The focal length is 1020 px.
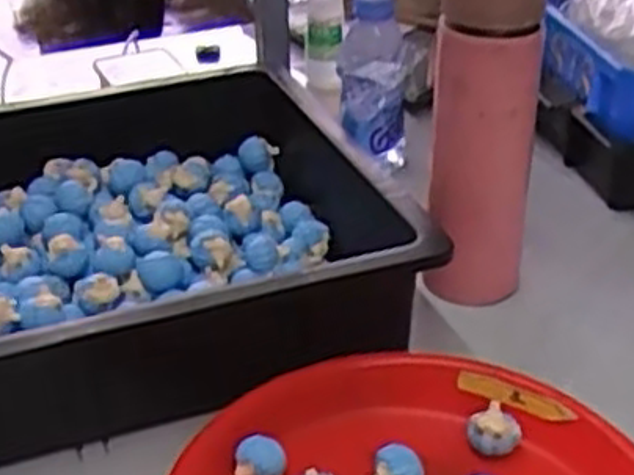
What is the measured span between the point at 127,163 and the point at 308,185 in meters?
0.147

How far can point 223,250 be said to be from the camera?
673 mm

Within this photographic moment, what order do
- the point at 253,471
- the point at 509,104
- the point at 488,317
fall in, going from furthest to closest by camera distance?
the point at 488,317, the point at 509,104, the point at 253,471

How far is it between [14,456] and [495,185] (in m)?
0.339

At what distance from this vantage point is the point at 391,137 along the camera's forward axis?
2.730 feet

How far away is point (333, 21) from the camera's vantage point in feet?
3.203

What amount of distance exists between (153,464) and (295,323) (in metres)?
0.114

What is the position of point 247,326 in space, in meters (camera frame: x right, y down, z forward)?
(-0.040, 0.052, 0.588)

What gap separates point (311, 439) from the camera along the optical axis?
587 millimetres

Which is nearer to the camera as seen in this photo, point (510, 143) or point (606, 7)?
point (510, 143)

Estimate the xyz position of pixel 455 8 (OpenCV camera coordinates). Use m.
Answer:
(0.083, -0.137, 0.612)

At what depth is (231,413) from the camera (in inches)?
22.47

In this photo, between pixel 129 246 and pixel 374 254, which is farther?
pixel 129 246

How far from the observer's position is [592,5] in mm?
873

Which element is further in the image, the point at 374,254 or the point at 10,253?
the point at 10,253

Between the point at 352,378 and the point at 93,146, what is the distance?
307mm

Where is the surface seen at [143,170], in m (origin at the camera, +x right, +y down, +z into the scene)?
(-0.130, -0.051, 0.758)

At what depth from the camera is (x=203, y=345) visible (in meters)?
0.592

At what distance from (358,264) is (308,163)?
0.785 ft

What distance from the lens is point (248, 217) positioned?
0.721 meters

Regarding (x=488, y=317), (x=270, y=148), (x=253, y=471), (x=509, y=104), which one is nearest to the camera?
(x=253, y=471)

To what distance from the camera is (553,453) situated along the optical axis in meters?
0.561

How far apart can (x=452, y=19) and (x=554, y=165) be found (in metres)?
0.275
